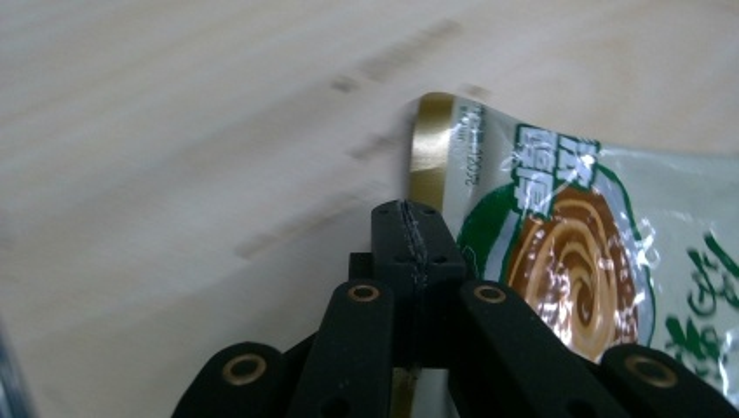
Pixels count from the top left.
1. How far from the camera would you say the packet @ column 591, row 262 is?
Options: 69.8 centimeters | 21.0 centimeters | 11.5 centimeters | 38.3 centimeters
11.5 centimeters
2. How far from the camera would you say pixel column 637, row 168 is?
Options: 12.1 centimeters | 18.2 centimeters
12.1 centimeters
3. How far from the camera would you say pixel column 718, row 159 is?
Options: 21.5 centimeters | 12.5 centimeters
12.5 centimeters
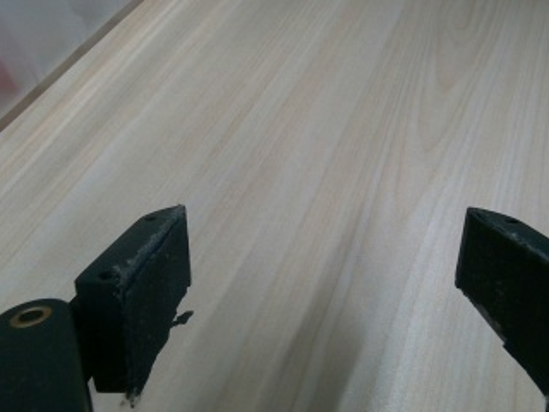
4. How far from the camera would you say pixel column 9, row 179 is?
Options: 9.6 centimeters | 14.1 centimeters
14.1 centimeters
5. How far from the camera would you say pixel column 62, row 83 is?
Options: 16.2 centimeters | 7.9 centimeters
16.2 centimeters
6. How far from the camera would you say the pale wooden table @ column 340, row 129 is?
Options: 4.5 centimeters | 32.8 centimeters | 8.8 centimeters | 17.0 centimeters
17.0 centimeters
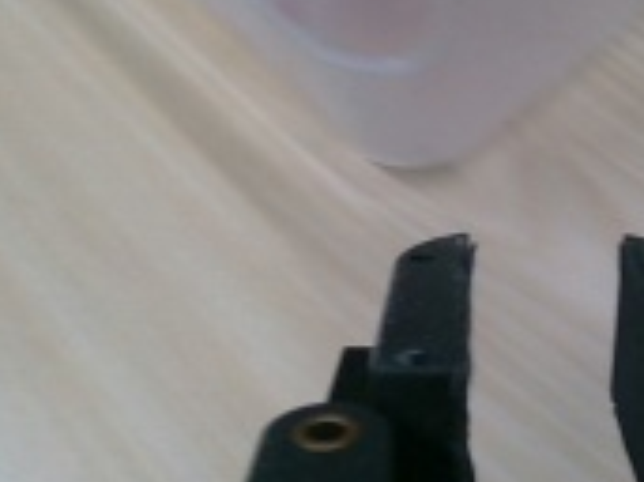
7. How far from the camera would you say pixel column 32, row 303 is?
Options: 11.5 centimeters | 21.7 centimeters | 41.3 centimeters
21.7 centimeters
8. How far from the camera would you say pixel column 103, row 171 is?
Options: 41.0 centimeters | 71.8 centimeters | 23.4 centimeters
23.4 centimeters
9. How far from the camera would you say pixel column 611, row 442 is?
Options: 10.5 centimeters | 16.8 centimeters | 42.7 centimeters | 26.8 centimeters
16.8 centimeters
